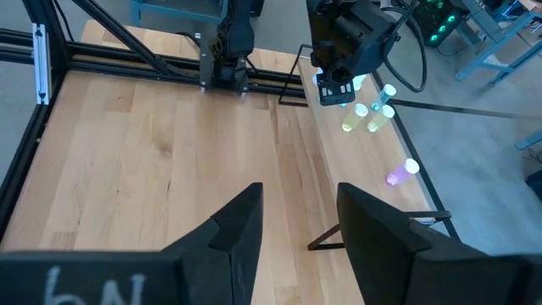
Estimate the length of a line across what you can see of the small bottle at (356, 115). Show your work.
Physical span ≈ 6.4 cm
Edges: (345, 130), (364, 105)
Span in pixels = √((364 − 345)² + (130 − 105)²) = 31 px
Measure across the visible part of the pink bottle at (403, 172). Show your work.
Physical span ≈ 6.5 cm
Edges: (389, 184), (416, 162)
Span in pixels = √((416 − 389)² + (184 − 162)²) = 35 px
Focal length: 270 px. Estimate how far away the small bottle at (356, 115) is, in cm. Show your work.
Distance from the camera = focal length × physical span / span in pixels = 270 × 6.4 / 31 = 55.7 cm
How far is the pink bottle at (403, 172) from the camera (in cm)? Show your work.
Distance from the camera = focal length × physical span / span in pixels = 270 × 6.5 / 35 = 50.1 cm
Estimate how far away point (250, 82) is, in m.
0.75
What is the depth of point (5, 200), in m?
0.44
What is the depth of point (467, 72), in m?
3.18
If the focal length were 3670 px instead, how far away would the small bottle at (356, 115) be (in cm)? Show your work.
Distance from the camera = focal length × physical span / span in pixels = 3670 × 6.4 / 31 = 757.7 cm
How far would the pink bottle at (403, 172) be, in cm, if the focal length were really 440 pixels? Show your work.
Distance from the camera = focal length × physical span / span in pixels = 440 × 6.5 / 35 = 81.7 cm
